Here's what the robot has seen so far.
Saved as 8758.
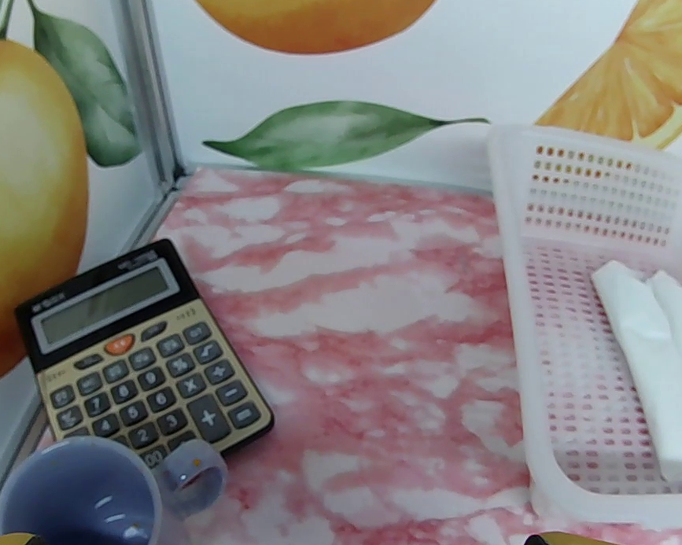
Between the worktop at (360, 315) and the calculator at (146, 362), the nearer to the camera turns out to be the calculator.
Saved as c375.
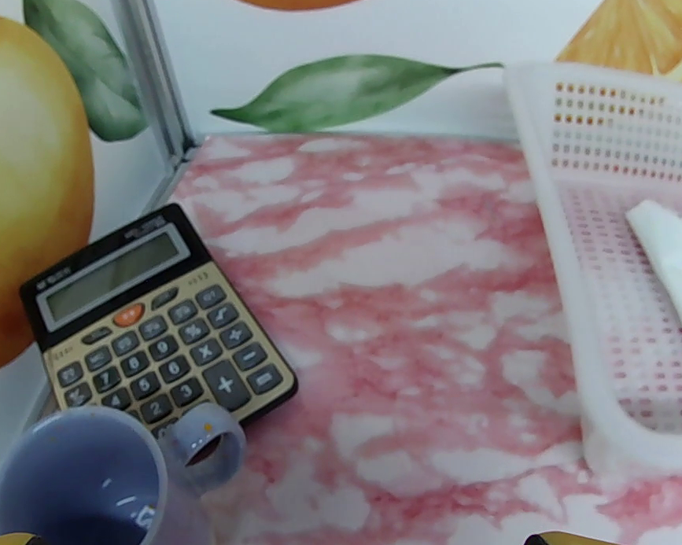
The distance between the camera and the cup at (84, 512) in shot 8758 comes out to 25.4 centimeters.
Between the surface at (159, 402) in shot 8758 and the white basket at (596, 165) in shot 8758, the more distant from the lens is the white basket at (596, 165) in shot 8758.
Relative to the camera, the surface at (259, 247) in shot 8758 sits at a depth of 48.1 centimeters.
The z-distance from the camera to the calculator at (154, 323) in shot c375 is 33.9 centimeters.
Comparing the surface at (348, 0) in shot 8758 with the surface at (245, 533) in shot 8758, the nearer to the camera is the surface at (245, 533) in shot 8758.
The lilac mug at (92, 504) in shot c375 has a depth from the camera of 23.6 centimeters.
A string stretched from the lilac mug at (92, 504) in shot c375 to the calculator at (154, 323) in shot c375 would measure 13.5 centimeters.
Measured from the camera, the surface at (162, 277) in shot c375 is 36.6 centimeters away.
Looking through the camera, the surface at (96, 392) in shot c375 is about 30.8 centimeters away.
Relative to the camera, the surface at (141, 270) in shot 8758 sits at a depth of 40.2 centimeters.
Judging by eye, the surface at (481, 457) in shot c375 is 28.2 centimeters from the camera.
